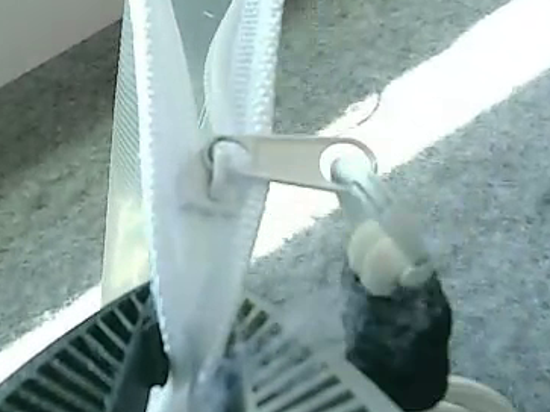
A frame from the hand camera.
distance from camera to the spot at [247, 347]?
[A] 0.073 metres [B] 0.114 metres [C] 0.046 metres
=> [B] 0.114 metres
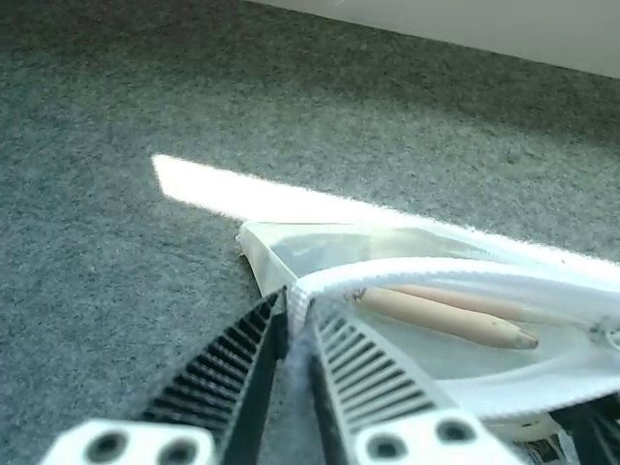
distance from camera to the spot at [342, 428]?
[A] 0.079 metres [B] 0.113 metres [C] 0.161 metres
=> [A] 0.079 metres
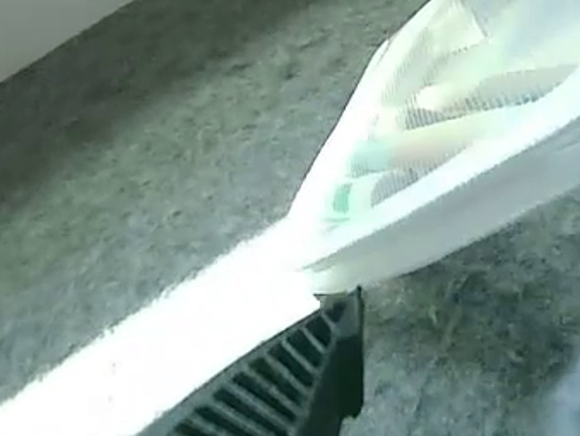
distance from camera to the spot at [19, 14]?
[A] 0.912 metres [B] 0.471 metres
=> [B] 0.471 metres
